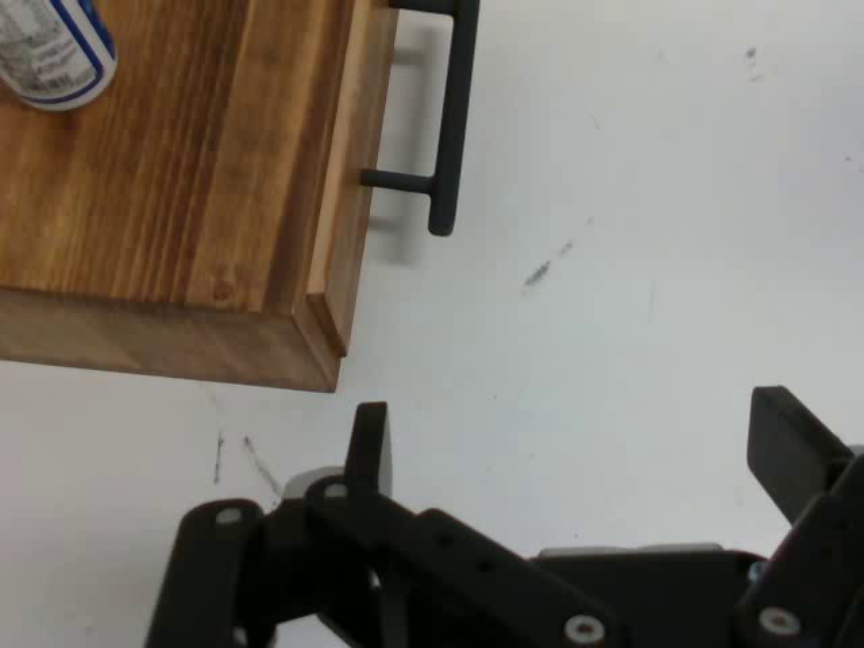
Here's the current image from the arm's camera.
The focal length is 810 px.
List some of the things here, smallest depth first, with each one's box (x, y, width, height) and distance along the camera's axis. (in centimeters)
- white and blue can: [0, 0, 117, 111], 35.6 cm
- brown wooden drawer box: [0, 0, 398, 390], 37.2 cm

